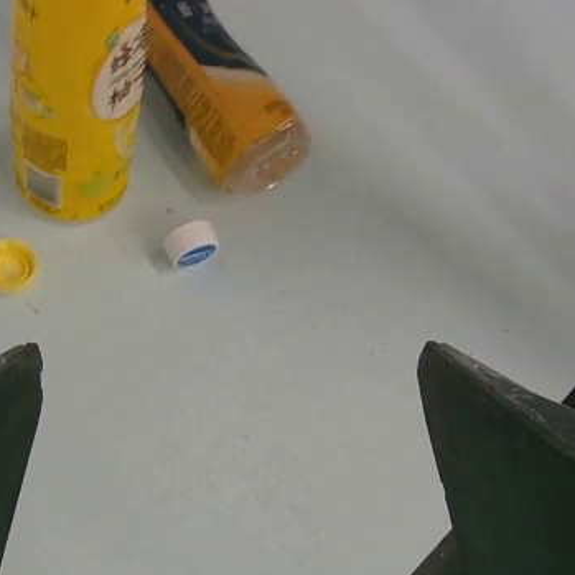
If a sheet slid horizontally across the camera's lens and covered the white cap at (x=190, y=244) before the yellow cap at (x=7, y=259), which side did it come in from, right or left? Right.
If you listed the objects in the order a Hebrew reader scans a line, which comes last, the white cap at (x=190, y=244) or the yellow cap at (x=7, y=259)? The yellow cap.
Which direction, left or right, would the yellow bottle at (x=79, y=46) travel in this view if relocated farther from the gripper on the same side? Left.
